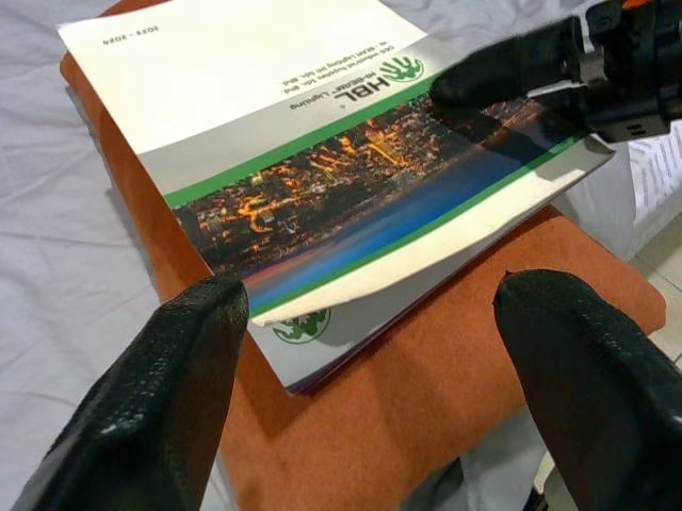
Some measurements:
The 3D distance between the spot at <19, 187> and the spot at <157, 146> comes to 0.22m.
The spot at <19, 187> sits 0.36m from the camera.
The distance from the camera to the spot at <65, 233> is 0.34m.
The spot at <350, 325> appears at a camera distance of 0.18m.
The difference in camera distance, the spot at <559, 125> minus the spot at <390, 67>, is -0.04m.
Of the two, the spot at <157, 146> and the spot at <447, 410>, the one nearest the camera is the spot at <447, 410>.
